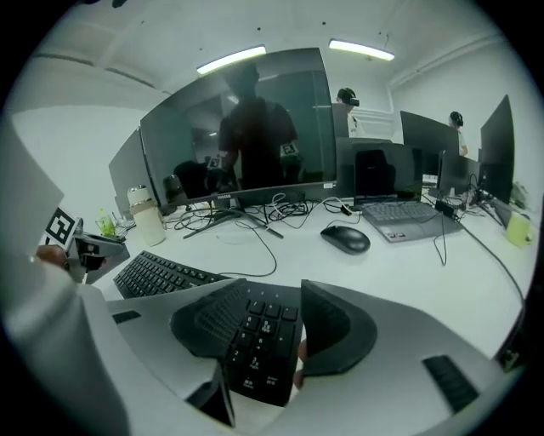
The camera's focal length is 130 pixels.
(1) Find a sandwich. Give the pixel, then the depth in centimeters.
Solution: not found
